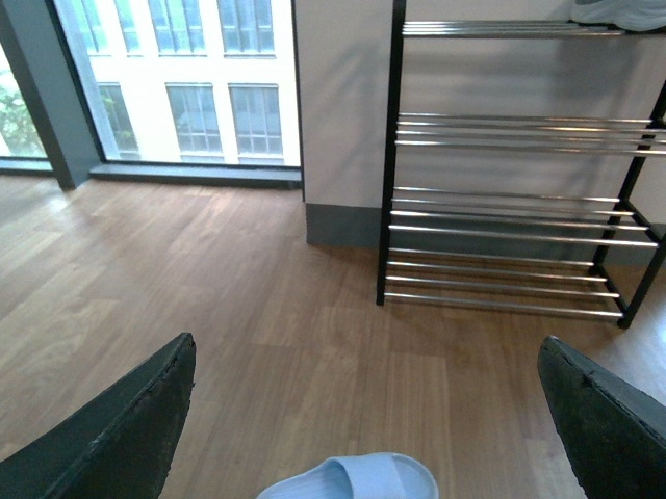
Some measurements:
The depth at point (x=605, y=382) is 8.0 cm.
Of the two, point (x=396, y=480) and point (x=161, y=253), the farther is point (x=161, y=253).
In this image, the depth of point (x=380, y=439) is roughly 63.4 cm.
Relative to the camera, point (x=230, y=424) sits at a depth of 66.2 cm.
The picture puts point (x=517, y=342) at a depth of 79.1 cm.
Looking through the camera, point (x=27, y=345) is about 82.4 cm away.
